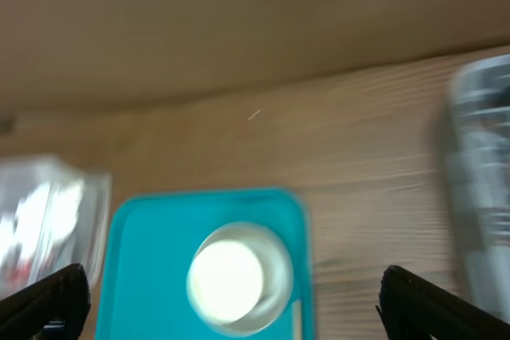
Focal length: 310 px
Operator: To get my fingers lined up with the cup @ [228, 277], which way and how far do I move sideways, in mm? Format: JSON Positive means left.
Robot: {"left_mm": 7}
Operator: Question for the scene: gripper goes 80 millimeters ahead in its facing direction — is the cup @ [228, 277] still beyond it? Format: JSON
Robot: {"answer": true}
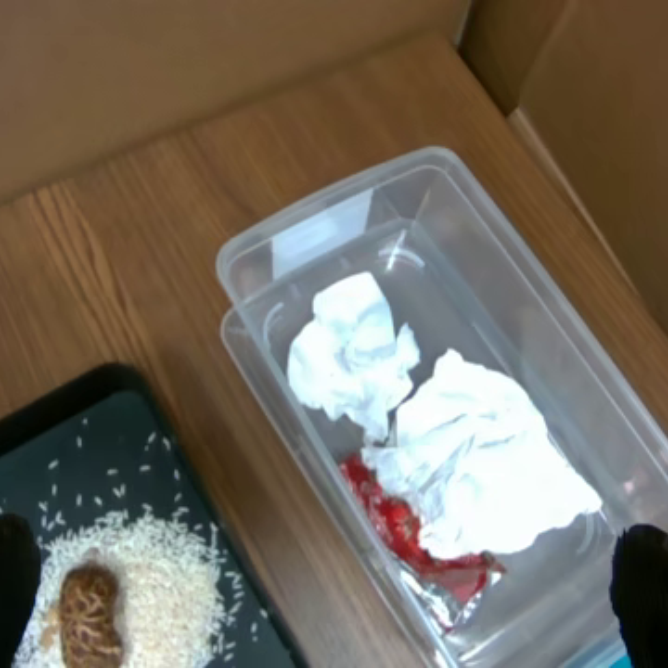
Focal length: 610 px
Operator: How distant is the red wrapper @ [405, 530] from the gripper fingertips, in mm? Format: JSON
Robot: {"answer_mm": 329}
